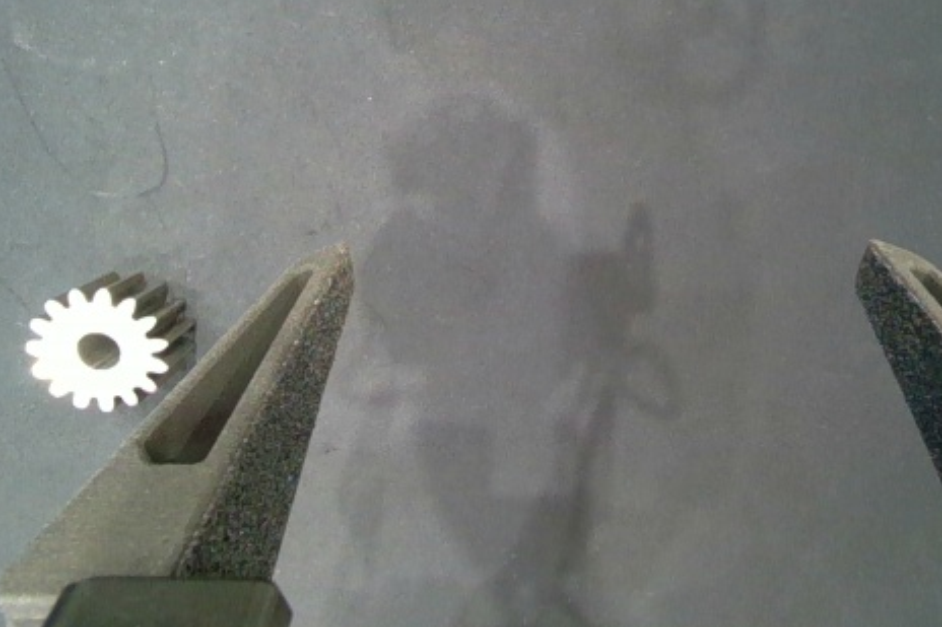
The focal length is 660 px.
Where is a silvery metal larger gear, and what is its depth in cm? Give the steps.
Position in the image: (114, 341)
Edges: (65, 295), (156, 387)
Apparent span = sqrt((156 - 65)^2 + (387 - 295)^2) = 129 px
Physical span ≈ 4.7 cm
Depth = focal length * physical span / apparent span = 660 * 4.7 / 129 = 24.0 cm
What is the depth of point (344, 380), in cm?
30.1
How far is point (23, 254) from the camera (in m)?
0.27
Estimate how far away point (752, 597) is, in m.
0.36
